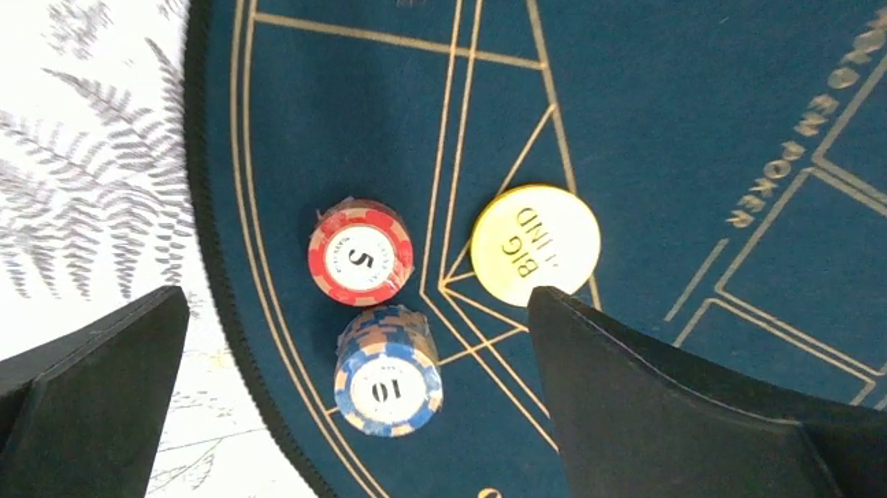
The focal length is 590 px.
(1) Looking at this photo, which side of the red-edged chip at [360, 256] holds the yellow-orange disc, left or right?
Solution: Right
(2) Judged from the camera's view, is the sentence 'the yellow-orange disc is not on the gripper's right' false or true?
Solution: False
